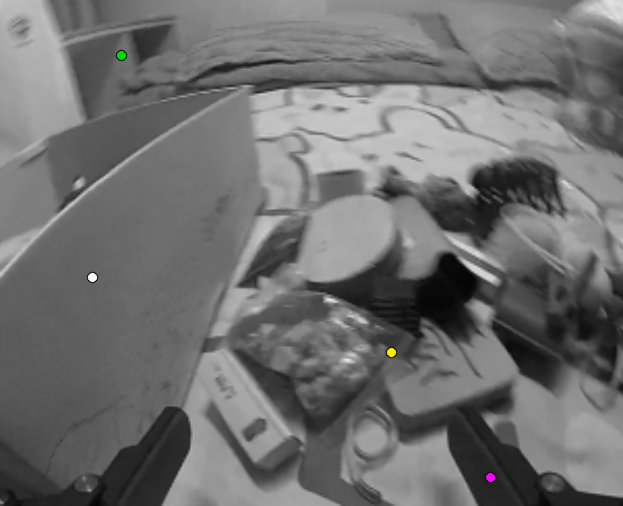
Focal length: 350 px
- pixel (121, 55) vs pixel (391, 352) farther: Pixel (121, 55).
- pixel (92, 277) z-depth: 10 cm.
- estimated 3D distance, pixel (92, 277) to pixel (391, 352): 13 cm.
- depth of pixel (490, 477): 7 cm.
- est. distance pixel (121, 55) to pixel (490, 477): 119 cm.
